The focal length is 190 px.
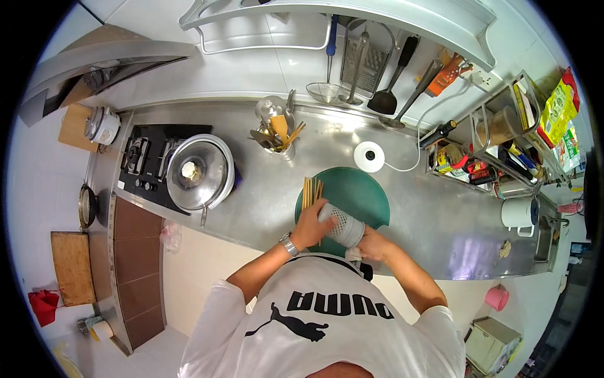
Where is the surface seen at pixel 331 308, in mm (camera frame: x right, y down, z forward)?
(46, 187, 282)

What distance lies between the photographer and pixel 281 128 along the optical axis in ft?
1.952

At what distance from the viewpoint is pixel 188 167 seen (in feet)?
1.774

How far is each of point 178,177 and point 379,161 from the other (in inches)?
28.98

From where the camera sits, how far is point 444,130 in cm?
51.2

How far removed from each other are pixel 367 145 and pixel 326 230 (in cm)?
43.4

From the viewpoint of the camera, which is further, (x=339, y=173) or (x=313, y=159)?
(x=313, y=159)

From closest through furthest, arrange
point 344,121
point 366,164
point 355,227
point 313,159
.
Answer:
point 355,227
point 366,164
point 344,121
point 313,159

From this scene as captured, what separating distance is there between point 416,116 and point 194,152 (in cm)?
82.8

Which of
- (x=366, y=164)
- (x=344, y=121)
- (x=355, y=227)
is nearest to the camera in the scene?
(x=355, y=227)

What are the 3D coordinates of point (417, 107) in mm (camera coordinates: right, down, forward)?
(419, -329, 570)

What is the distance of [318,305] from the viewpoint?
0.282 metres

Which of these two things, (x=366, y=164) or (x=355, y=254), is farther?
(x=366, y=164)

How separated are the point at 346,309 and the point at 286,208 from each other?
0.490m

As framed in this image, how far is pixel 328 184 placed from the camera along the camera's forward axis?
712mm

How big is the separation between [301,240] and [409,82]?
0.558m

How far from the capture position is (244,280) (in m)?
0.387

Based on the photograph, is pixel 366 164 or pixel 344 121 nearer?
pixel 366 164

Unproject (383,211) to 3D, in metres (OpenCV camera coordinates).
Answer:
(0.299, 0.059, 0.679)

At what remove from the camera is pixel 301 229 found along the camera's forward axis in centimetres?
43.1

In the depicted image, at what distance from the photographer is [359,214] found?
2.274ft

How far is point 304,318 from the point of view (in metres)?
0.246

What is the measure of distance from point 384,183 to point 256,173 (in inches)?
20.00
